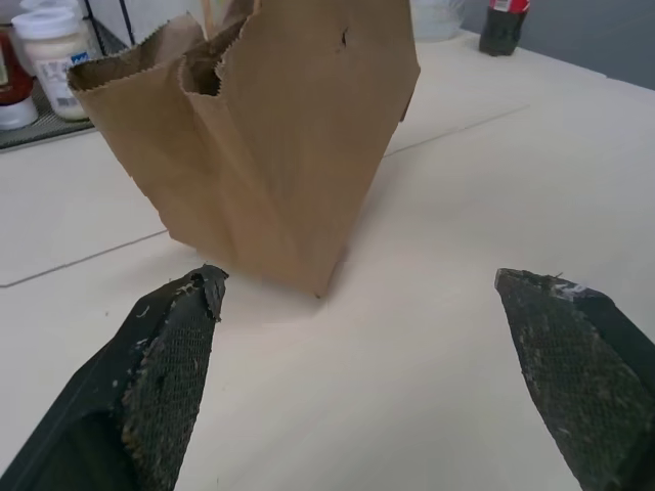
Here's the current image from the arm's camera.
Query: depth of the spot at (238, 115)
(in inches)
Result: Approximately 5.9 inches
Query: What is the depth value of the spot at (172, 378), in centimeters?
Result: Approximately 7.1 centimeters
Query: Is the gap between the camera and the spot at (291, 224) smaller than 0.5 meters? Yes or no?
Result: Yes
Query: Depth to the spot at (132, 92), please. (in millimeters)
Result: Approximately 156 millimeters
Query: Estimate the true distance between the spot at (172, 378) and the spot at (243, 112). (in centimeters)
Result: Approximately 10.9 centimeters
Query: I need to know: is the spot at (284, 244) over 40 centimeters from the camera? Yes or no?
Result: No
